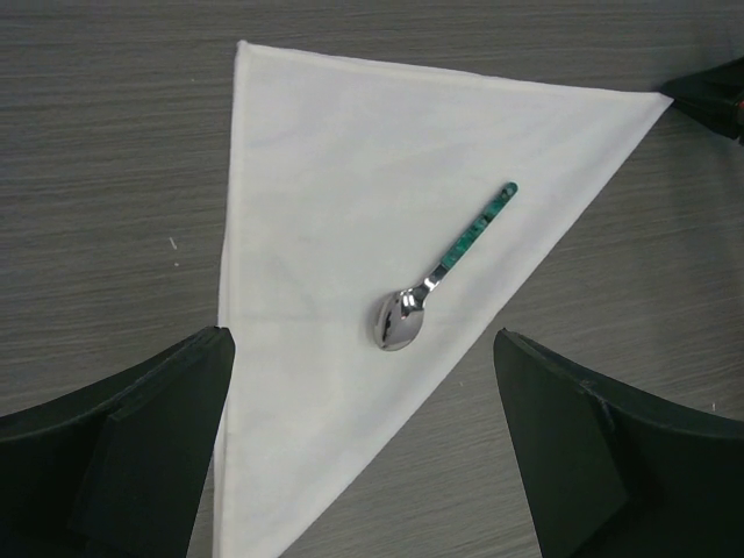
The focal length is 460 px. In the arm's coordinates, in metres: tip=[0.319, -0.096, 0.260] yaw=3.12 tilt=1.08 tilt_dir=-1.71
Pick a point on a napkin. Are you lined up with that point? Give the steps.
Napkin: at (365, 162)
Going straight down, the gripper lands at: (302, 357)
Gap right in the picture ≈ 0.052 m
Gap up in the picture ≈ 0.178 m
Picture right, in the arm's axes = (cos(yaw), sin(yaw)) = (cos(3.12), sin(3.12)) = (-1.000, 0.022)
Picture up, in the arm's axes = (-sin(yaw), cos(yaw)) = (-0.022, -1.000)
Move = gap right · picture right + gap up · picture up = 0.052 · (-1.000, 0.022) + 0.178 · (-0.022, -1.000) = (-0.056, -0.177) m
Target = tip + move = (0.319, -0.096) + (-0.056, -0.177) = (0.263, -0.273) m
Distance to move = √((-0.056)² + (-0.177)²) = 0.186 m
Lined up (within 0.02 m)? 0.186 ≥ 0.02, so no
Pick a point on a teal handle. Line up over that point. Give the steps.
Teal handle: at (456, 252)
Going straight down, the gripper lands at: (302, 357)
Gap right in the picture ≈ 0.137 m
Gap up in the picture ≈ 0.096 m
Picture right, in the arm's axes = (cos(yaw), sin(yaw)) = (cos(3.12), sin(3.12)) = (-1.000, 0.022)
Picture up, in the arm's axes = (-sin(yaw), cos(yaw)) = (-0.022, -1.000)
Move = gap right · picture right + gap up · picture up = 0.137 · (-1.000, 0.022) + 0.096 · (-0.022, -1.000) = (-0.139, -0.093) m
Target = tip + move = (0.319, -0.096) + (-0.139, -0.093) = (0.180, -0.189) m
Distance to move = √((-0.139)² + (-0.093)²) = 0.167 m
Lined up before the move (within 0.02 m)? 0.167 ≥ 0.02, so no
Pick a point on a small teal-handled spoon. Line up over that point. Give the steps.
Small teal-handled spoon: at (401, 313)
Going straight down, the gripper lands at: (302, 357)
Gap right in the picture ≈ 0.083 m
Gap up in the picture ≈ 0.039 m
Picture right, in the arm's axes = (cos(yaw), sin(yaw)) = (cos(3.12), sin(3.12)) = (-1.000, 0.022)
Picture up, in the arm's axes = (-sin(yaw), cos(yaw)) = (-0.022, -1.000)
Move = gap right · picture right + gap up · picture up = 0.083 · (-1.000, 0.022) + 0.039 · (-0.022, -1.000) = (-0.084, -0.037) m
Target = tip + move = (0.319, -0.096) + (-0.084, -0.037) = (0.235, -0.133) m
Distance to move = √((-0.084)² + (-0.037)²) = 0.092 m
Lined up before the move (within 0.02 m)? 0.092 ≥ 0.02, so no
